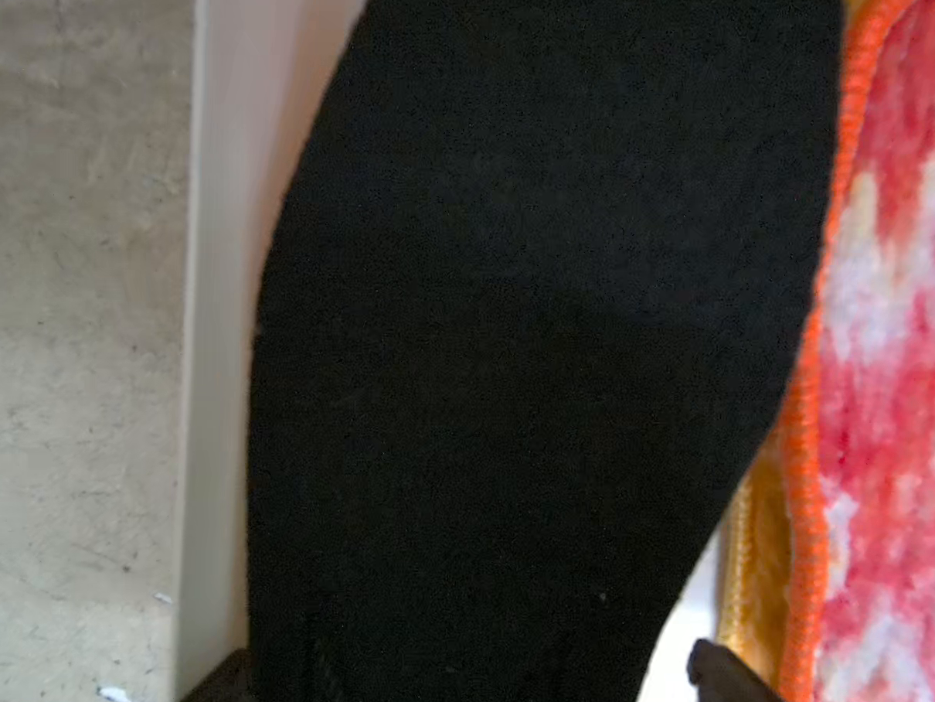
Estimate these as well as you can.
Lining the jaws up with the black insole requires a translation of 7 mm to the right and 64 mm up.
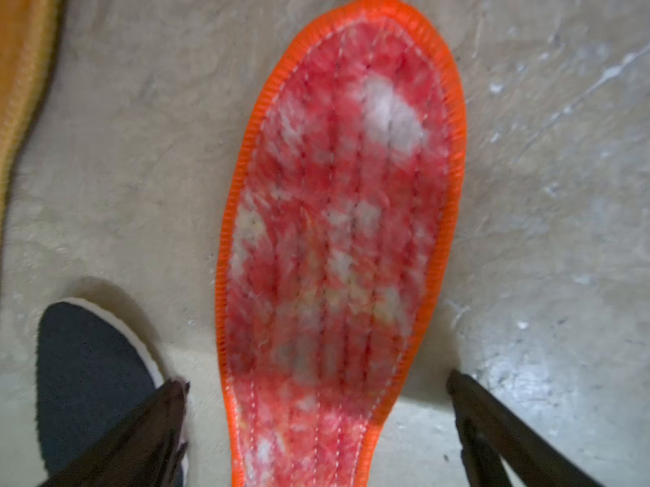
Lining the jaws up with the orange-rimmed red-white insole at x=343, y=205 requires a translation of 6 mm to the right and 58 mm up.
